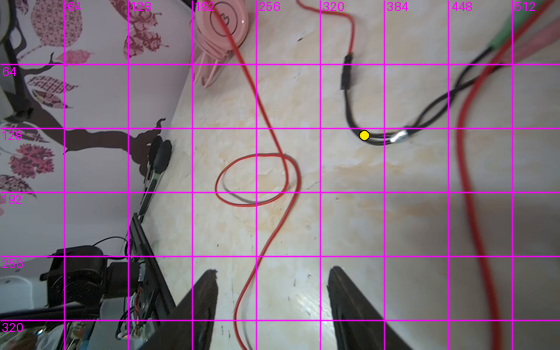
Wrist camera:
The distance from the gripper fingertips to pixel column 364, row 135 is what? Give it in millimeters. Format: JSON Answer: {"answer_mm": 132}
